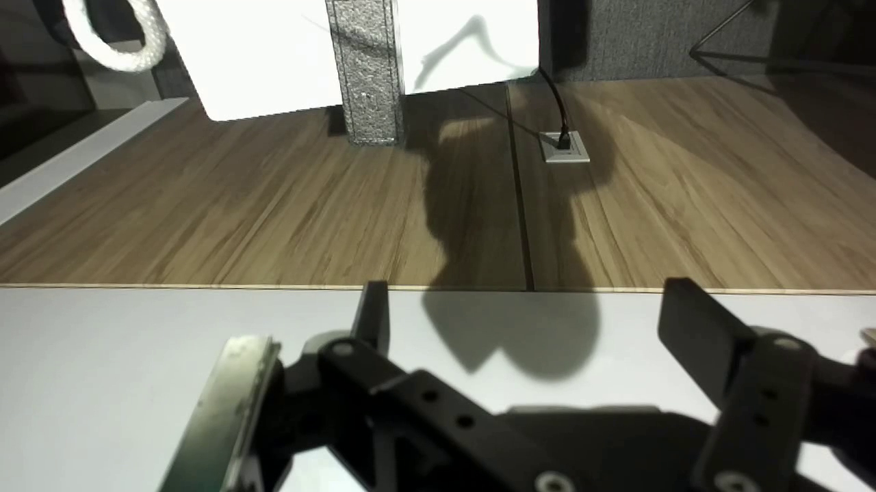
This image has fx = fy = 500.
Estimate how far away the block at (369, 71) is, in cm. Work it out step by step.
True size ≈ 4.8 cm
Opposite edges: (339, 75), (398, 68)
Size in the image = sqrt((398 - 339)^2 + (75 - 68)^2) = 59 px
Distance = focal length * true size / size in the image = 500 * 4.8 / 59 = 40.7 cm
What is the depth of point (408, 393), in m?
0.090
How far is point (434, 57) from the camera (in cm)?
41.4
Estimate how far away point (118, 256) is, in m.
0.784
